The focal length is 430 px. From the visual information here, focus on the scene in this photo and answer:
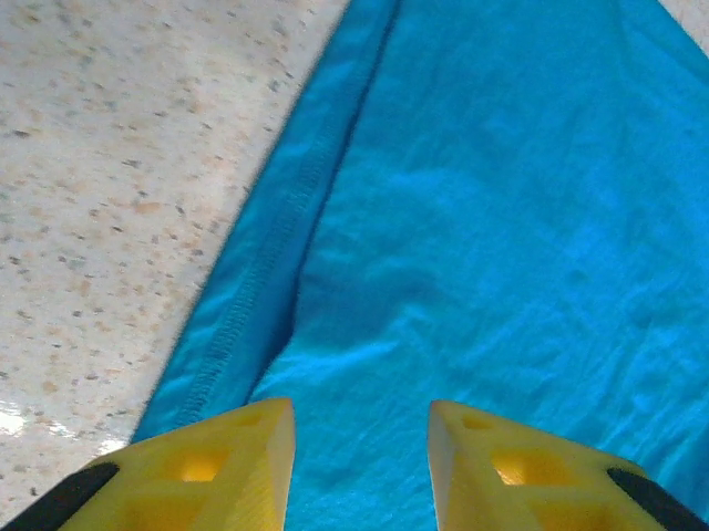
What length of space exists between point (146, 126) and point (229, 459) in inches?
4.50

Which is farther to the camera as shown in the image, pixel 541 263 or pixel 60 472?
pixel 541 263

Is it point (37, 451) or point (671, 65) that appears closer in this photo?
point (37, 451)

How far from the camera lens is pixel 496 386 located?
0.744ft

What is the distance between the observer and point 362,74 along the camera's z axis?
160 mm

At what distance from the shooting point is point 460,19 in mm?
170

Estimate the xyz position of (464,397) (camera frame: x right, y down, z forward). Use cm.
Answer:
(5.6, 6.8, 21.9)

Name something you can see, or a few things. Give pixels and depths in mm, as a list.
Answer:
- t-shirt (499, 221): 202 mm

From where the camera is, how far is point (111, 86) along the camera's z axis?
0.433 ft

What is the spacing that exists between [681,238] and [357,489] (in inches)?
9.47

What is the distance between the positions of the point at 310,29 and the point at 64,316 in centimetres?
12.9

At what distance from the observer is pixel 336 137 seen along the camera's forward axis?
6.38 inches

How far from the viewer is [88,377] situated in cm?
14.8

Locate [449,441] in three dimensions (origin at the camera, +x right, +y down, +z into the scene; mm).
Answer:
(16, 31, 74)

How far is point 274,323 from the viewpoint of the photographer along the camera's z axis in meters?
0.17

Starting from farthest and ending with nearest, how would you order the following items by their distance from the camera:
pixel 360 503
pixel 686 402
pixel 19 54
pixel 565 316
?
pixel 686 402
pixel 565 316
pixel 360 503
pixel 19 54

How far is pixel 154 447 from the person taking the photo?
2.69 inches

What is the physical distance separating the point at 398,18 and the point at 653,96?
6.03 inches
